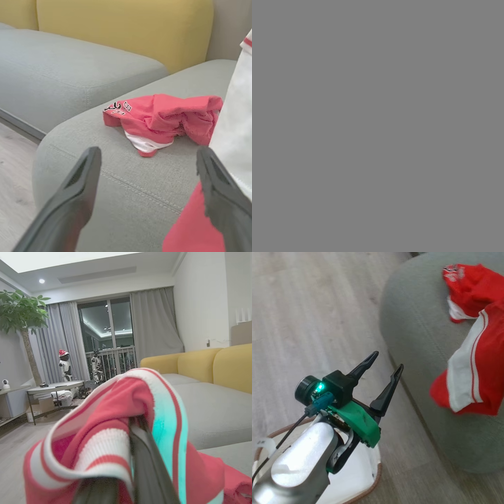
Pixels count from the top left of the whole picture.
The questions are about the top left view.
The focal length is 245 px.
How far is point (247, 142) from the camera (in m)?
0.194
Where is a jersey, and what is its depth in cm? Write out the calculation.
Location: (161, 119)
Opposite edges: (159, 93), (169, 145)
Size in the image = √((169 - 159)² + (145 - 93)²) = 53 px
Real size ≈ 9.6 cm
Distance = focal length × real size / size in the image = 245 × 9.6 / 53 = 44.4 cm
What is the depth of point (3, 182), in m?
0.833
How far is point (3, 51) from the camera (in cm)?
103.1
